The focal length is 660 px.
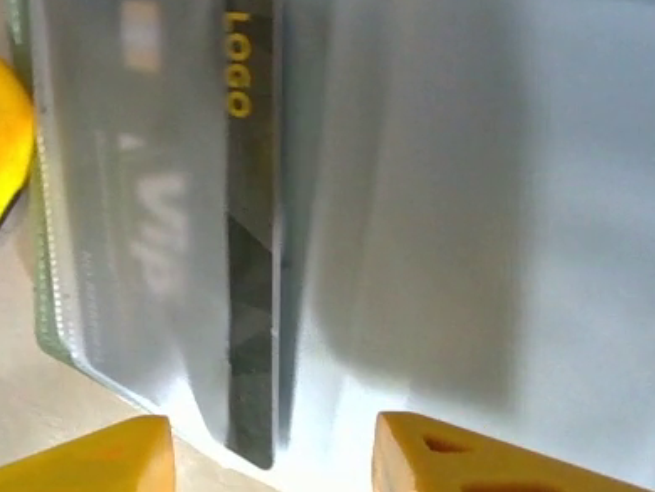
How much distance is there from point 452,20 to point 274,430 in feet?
0.268

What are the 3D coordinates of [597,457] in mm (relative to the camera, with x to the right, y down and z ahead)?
(35, 27, 91)

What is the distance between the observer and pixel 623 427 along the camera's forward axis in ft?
0.287

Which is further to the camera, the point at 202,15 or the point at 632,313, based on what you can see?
the point at 202,15

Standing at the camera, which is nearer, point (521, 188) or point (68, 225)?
point (521, 188)

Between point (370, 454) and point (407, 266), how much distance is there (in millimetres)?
37

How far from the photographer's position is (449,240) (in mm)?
94

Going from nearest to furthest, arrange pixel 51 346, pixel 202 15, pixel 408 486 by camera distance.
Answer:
pixel 408 486
pixel 202 15
pixel 51 346

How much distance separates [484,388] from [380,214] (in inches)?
1.13

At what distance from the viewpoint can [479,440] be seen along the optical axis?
0.083 meters

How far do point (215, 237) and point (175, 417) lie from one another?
0.164ft

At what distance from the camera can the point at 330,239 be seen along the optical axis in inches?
4.14

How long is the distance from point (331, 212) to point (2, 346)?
135mm

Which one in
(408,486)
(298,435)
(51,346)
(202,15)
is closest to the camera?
(408,486)

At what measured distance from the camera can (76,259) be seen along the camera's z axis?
14.5 centimetres

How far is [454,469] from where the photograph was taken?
77mm

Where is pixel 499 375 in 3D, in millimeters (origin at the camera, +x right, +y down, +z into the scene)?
(24, 18, 96)

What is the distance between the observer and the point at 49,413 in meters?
0.185

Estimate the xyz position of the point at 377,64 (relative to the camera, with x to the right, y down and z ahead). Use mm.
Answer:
(7, -25, 92)

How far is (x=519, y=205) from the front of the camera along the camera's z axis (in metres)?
0.086

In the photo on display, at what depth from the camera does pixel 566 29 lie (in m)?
0.077

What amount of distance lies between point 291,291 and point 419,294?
24 millimetres
